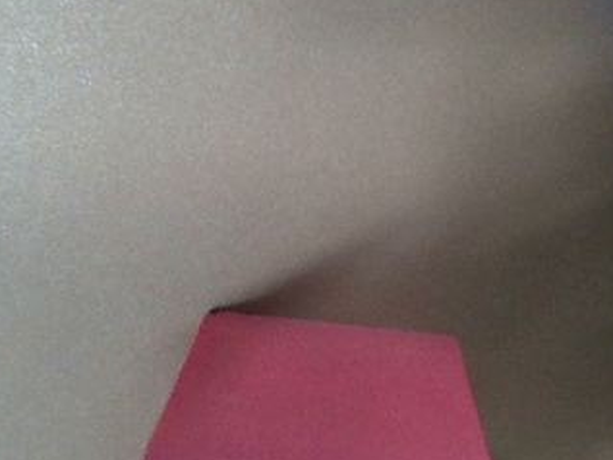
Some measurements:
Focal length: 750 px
### Work out how far the spot at pixel column 379, row 325 is from the camera's viewpoint. Measure in cm.
17.4 centimeters

### Work out how far the spot at pixel column 567, row 345 is from the camera's viewpoint. Measure in cm.
17.3 centimeters

### Work out how far the spot at pixel column 389, row 116 is from the camera's viewpoint. Measure in cm.
15.9 centimeters

### Work out how far the spot at pixel column 215, row 294 is from the camera's viewpoint. Measure in cm.
17.4 centimeters

